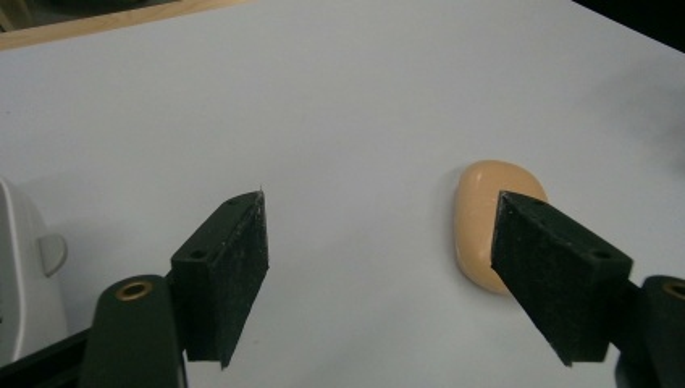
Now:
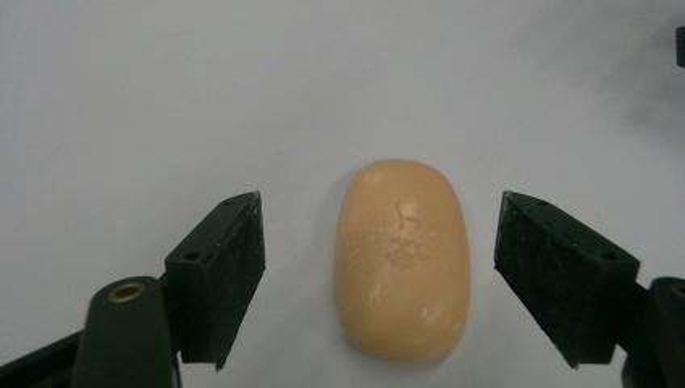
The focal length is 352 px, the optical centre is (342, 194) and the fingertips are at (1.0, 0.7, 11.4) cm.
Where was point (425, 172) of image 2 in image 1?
[518, 171]
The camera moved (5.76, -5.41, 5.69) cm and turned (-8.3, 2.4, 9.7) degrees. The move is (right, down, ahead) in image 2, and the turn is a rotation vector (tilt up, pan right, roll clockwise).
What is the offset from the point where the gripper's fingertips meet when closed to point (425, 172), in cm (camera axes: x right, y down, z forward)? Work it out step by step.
Same point in image 1: (518, 171)
Lens distortion: small
Without the rotation = (518, 171) rotated by (8.3, -2.4, -9.7) degrees = (494, 92)
Shift in y = 92 - 172 = -80 px
Pixels from centre = 92 - 194 = -102 px
Depth = (focal length * move down - pixels from centre * move ahead) / shift = (352 * (-5.41) - (-102) * 5.69) / (-80) = (-1904.32 - (-580.38)) / (-80) = -1323.94 / (-80) = 16.5 cm
Right of the camera = (x - centre x) * depth / focal length = (425 - 342) * 16.5 / 352 = 3.9 cm
Down from the camera = (y - centre y) * depth / focal length = (172 - 194) * 16.5 / 352 = -1.0 cm
Offset = (right, down, depth) - fingertips = (3.9, -1.0, 16.5) - (1.0, 0.7, 11.4) = (2.9, -1.7, 5.1) cm
Between the fingers? no
